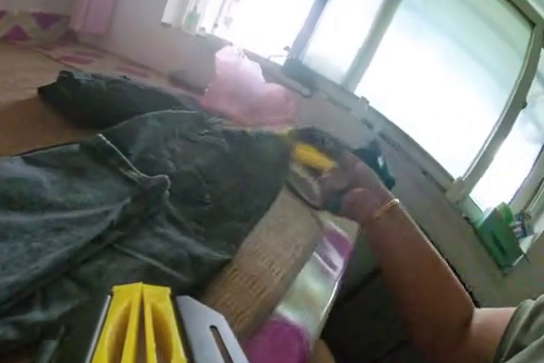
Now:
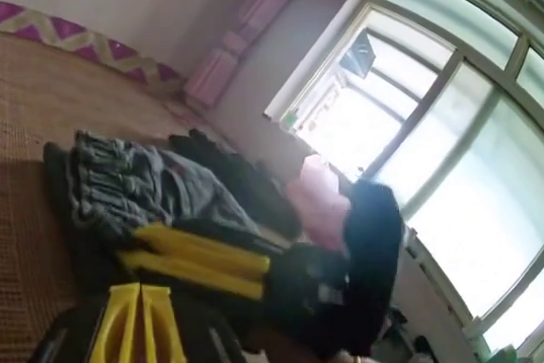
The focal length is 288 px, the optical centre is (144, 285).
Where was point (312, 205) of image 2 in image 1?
[242, 103]
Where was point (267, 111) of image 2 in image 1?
[165, 18]
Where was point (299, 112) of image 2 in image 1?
[199, 9]
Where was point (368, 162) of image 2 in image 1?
[292, 40]
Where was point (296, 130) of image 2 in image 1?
[205, 28]
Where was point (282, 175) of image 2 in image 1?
[198, 82]
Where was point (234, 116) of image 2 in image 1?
[131, 36]
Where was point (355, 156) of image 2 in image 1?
[275, 37]
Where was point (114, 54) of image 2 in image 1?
out of view
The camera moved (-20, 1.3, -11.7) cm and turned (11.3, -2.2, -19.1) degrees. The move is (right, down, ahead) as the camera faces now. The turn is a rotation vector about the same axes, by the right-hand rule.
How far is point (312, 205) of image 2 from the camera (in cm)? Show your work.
In image 1: (242, 103)
Lens distortion: too large to triangulate
Depth by eye ≈ 121.3 cm
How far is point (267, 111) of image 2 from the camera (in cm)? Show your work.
In image 1: (165, 18)
Lens distortion: too large to triangulate
Depth by eye ≈ 164.1 cm
